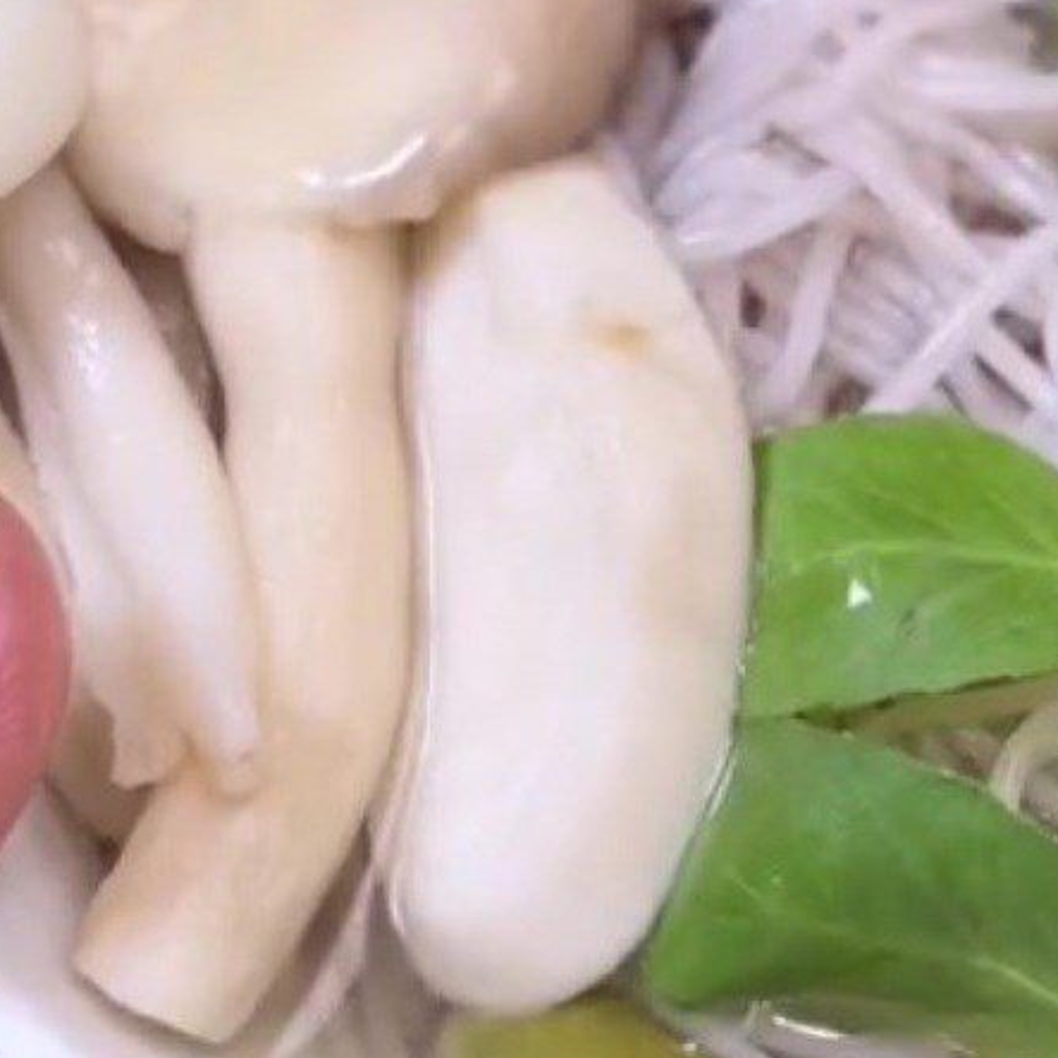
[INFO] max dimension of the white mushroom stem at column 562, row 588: 4.9 cm
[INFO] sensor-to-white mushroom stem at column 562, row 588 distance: 24.4 cm
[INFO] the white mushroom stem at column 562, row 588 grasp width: 1.8 cm
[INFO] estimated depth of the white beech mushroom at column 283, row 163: 24.7 cm
